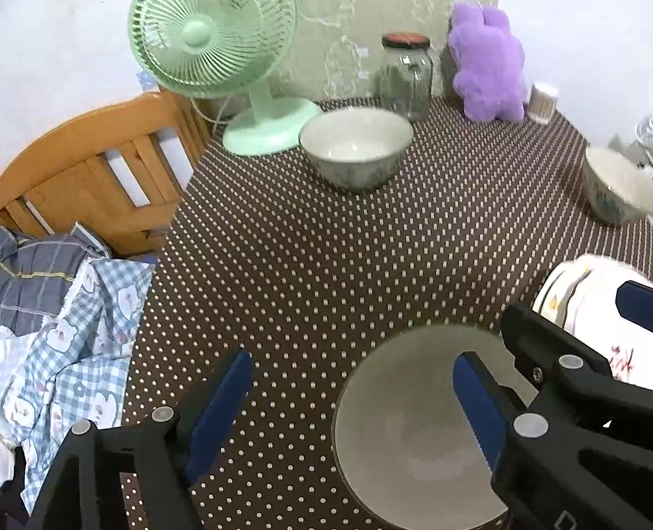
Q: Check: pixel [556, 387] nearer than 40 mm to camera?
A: No.
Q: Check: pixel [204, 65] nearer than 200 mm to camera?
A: No.
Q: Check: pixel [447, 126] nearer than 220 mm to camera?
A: No.
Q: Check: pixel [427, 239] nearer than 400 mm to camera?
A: Yes.
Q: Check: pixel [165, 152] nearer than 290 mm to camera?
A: No.
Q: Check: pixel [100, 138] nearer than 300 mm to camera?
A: No.
